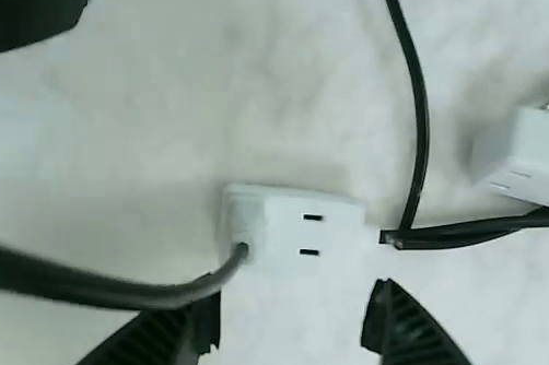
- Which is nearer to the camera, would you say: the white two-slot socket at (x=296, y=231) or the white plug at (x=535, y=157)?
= white plug
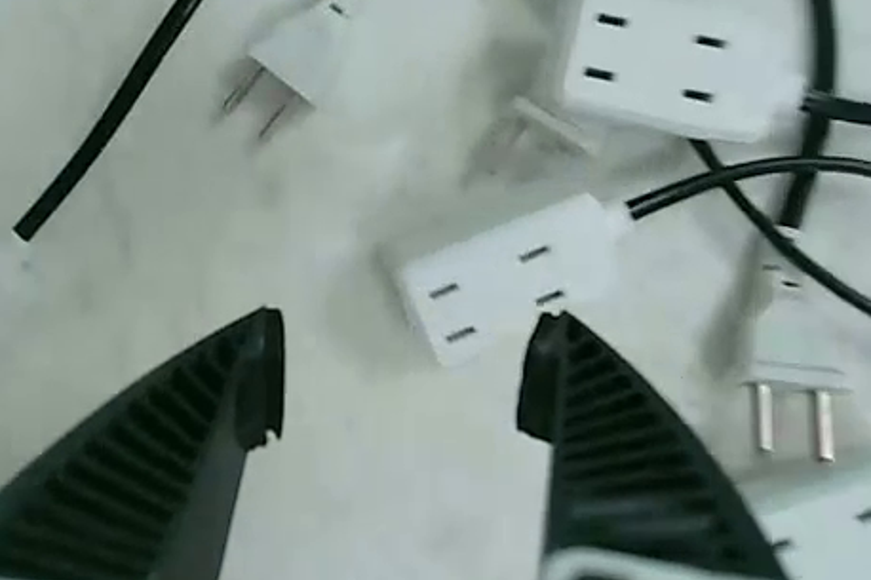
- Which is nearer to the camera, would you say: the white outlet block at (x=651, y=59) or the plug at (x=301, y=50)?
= white outlet block
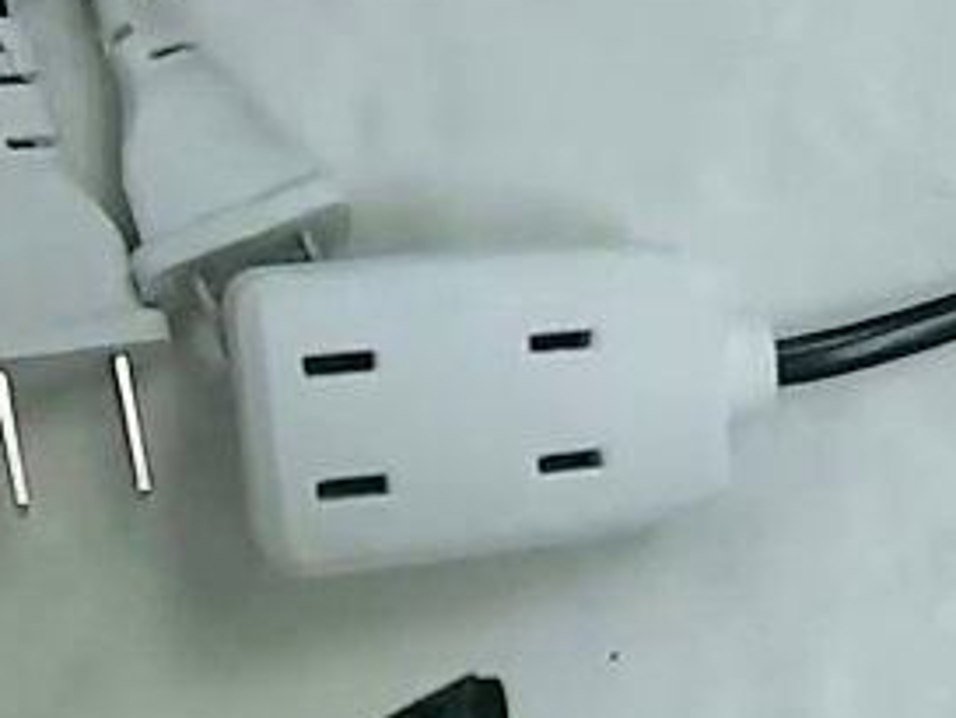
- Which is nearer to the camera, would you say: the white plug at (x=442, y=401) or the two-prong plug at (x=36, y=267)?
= white plug
